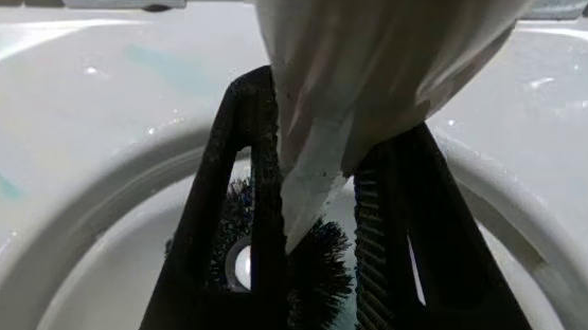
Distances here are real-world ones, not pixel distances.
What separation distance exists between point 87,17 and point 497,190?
0.201 metres

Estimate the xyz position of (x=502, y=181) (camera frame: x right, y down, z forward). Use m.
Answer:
(0.087, 0.006, 0.295)

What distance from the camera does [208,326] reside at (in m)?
0.079

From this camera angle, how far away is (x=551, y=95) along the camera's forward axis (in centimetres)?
30.0

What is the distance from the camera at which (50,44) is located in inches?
12.18

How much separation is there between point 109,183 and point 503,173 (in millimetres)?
173

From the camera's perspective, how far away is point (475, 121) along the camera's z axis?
29.9cm

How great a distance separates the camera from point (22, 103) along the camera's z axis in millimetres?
303

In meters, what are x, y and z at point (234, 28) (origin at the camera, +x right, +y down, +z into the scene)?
(-0.028, -0.064, 0.310)

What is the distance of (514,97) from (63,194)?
0.202 metres

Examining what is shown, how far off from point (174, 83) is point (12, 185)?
0.280 ft

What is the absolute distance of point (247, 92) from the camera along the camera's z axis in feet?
0.372

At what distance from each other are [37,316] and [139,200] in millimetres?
76

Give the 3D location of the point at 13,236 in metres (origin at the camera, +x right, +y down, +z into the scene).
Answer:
(-0.123, 0.031, 0.291)

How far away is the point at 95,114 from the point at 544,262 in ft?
0.694

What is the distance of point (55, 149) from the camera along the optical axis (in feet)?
0.982

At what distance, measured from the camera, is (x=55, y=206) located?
0.296 metres

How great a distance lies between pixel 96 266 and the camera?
354 mm
